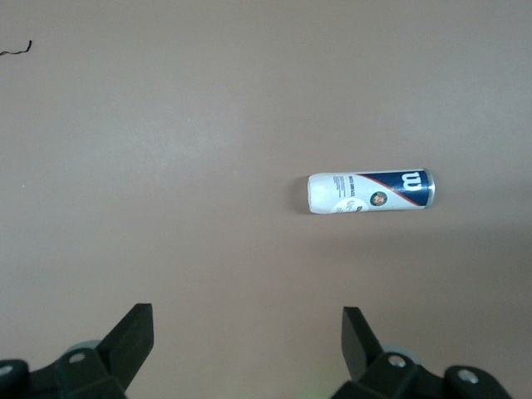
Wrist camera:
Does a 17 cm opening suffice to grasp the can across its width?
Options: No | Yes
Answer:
Yes
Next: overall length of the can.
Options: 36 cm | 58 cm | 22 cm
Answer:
22 cm
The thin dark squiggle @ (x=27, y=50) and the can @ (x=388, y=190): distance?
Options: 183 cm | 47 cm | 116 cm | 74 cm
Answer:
74 cm
